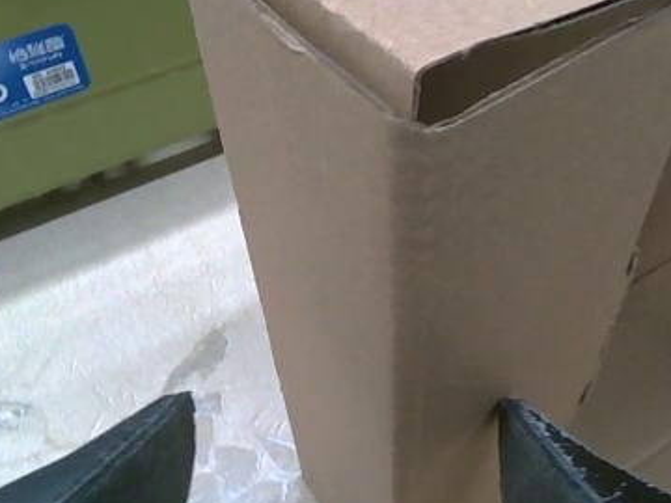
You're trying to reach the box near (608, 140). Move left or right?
It's right for the box near (608, 140).
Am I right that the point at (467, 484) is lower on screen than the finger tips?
Yes.
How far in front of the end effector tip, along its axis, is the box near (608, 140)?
Still 1.1 cm.
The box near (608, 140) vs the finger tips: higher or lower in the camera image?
The box near (608, 140) is higher in the camera image.
